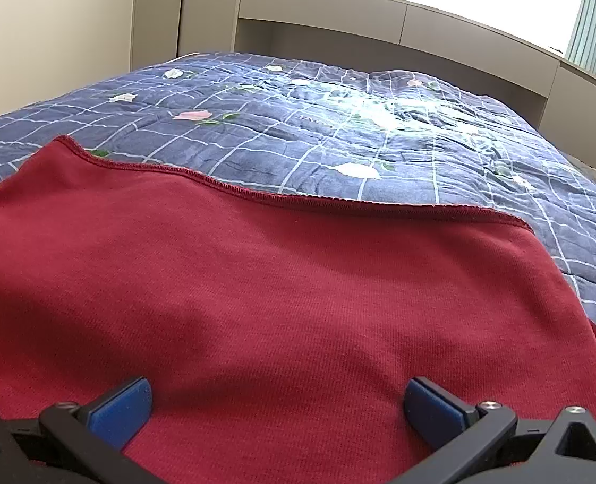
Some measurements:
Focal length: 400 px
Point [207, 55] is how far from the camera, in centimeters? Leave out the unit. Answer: 102.3
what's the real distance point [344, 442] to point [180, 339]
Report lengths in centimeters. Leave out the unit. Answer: 7.8
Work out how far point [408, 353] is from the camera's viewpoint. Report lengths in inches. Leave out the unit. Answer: 6.5
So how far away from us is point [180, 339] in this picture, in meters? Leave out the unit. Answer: 0.155
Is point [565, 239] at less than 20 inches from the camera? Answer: Yes
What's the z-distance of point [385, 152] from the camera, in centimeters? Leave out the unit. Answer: 46.8
